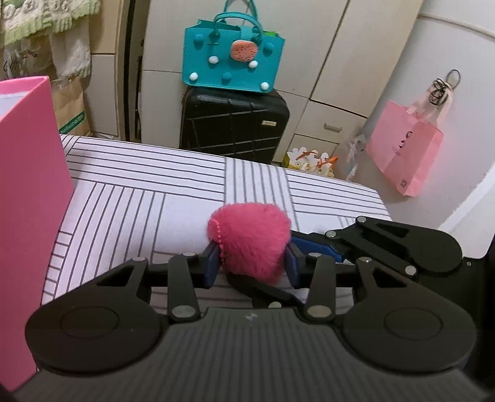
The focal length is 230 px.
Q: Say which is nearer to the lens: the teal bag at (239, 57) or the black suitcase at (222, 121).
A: The teal bag is closer.
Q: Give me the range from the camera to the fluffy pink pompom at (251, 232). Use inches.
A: About 5.4 inches.
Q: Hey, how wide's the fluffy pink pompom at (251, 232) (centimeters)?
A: Just about 5.3 centimeters.
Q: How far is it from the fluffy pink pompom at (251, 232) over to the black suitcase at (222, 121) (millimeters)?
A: Estimated: 626 millimeters.
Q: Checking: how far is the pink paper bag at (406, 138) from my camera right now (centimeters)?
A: I'd estimate 68.1 centimeters.
